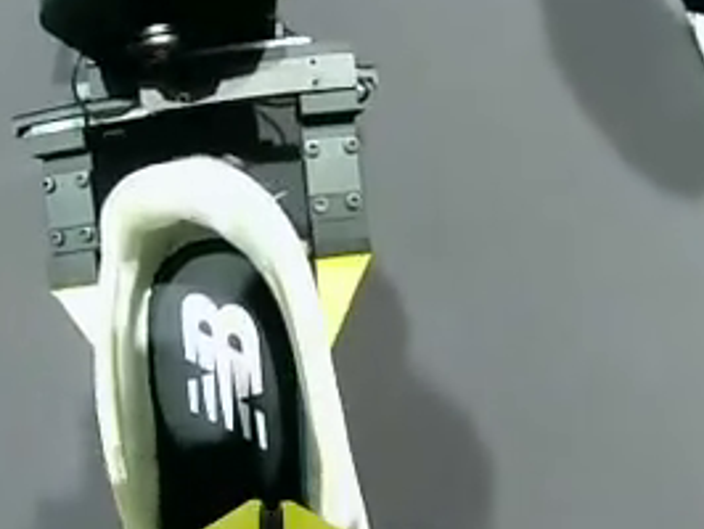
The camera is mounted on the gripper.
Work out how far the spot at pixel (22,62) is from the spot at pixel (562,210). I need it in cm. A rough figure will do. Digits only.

30

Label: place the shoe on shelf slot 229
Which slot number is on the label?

Slot 229

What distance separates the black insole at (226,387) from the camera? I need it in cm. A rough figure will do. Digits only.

20

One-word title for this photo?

Shoe

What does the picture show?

A pale shoe with a black insole bearing a white logo sits on a grey surface, next to a mechanical gripper with yellow tips.

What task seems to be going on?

A robot seems to be handling a shoe.

